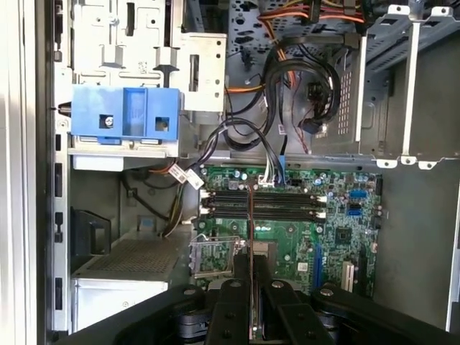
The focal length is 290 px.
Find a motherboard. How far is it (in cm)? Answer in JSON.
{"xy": [317, 223], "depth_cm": 37.7}
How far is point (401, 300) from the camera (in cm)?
33.2
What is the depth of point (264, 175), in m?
0.36
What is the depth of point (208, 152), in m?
0.34
